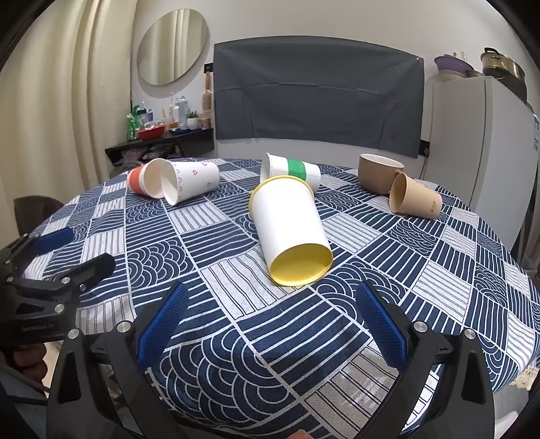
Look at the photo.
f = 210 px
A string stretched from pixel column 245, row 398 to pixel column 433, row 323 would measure 6.5 inches.
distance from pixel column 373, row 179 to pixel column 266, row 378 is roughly 15.0 inches
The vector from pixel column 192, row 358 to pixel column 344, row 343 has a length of 4.2 inches.
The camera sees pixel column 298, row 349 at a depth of 4.8 inches.
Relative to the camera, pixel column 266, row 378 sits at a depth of 4.0 inches.
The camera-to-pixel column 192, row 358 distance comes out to 4.4 inches.
